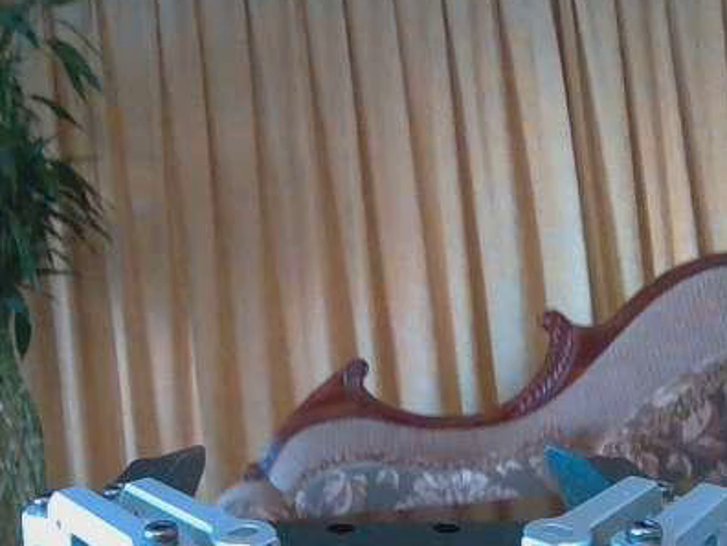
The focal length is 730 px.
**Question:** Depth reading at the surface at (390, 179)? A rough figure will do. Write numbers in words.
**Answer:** Two hundred fifty-nine centimetres.

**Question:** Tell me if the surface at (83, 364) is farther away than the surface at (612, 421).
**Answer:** Yep.

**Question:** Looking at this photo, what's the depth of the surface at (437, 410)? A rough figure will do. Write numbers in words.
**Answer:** Two hundred fifty-two centimetres.

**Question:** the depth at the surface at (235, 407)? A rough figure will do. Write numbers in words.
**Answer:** Two hundred fifty-seven centimetres.

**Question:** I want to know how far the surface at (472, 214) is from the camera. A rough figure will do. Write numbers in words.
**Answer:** Two hundred fifty-eight centimetres.

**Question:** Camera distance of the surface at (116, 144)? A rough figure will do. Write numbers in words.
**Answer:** Two hundred sixty centimetres.

